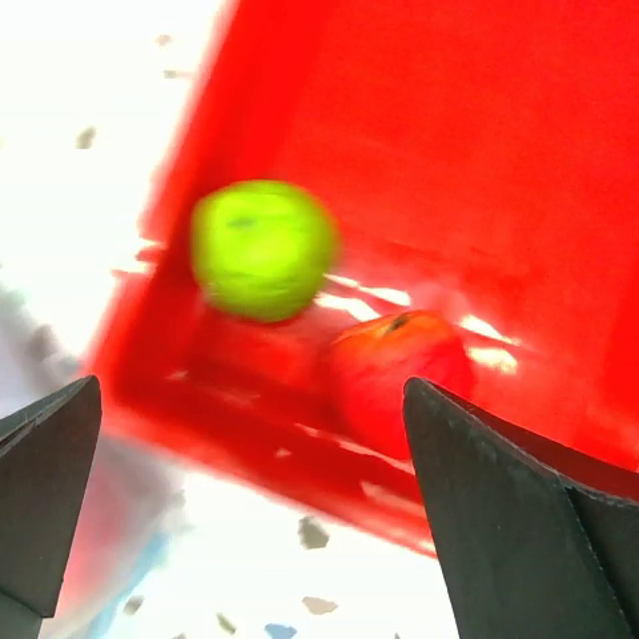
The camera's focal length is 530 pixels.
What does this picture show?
A close, slightly blurry view from a gripper shows a green fruit and a red fruit in a shiny red container on a pale speckled surface.
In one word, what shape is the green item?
Round
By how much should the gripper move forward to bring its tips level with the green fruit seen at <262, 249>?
8.7 centimeters more.
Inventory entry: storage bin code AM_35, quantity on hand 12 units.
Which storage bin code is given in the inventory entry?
The storage bin code is AM_35.
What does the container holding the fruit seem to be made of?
Shiny plastic
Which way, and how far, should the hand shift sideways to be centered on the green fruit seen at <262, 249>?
For the green fruit seen at <262, 249>: 0.4 centimeters right.
